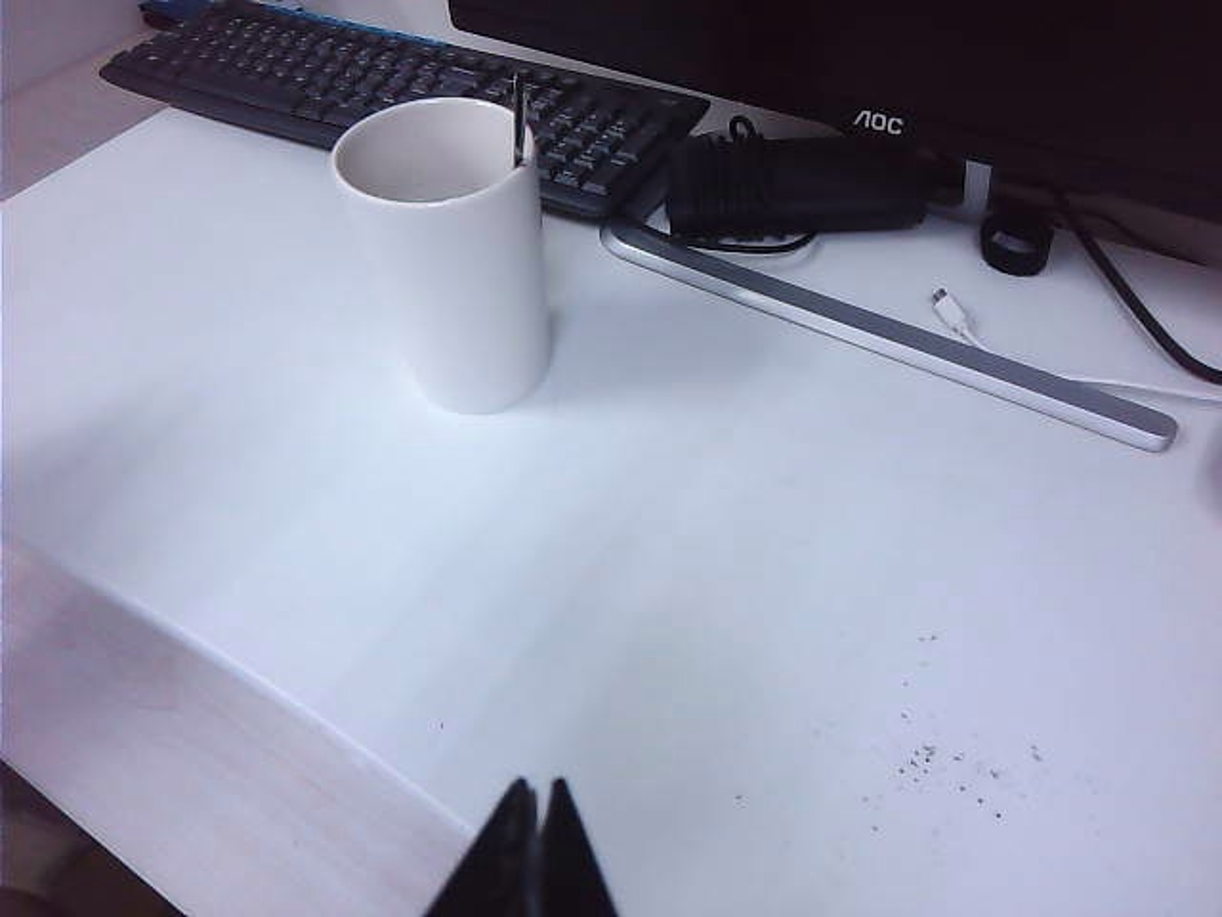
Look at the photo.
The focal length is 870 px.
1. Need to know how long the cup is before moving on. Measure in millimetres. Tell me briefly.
Best guess, 141mm.
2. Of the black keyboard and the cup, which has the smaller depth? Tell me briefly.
The cup is closest.
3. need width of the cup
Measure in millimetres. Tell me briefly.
My estimate is 73mm.
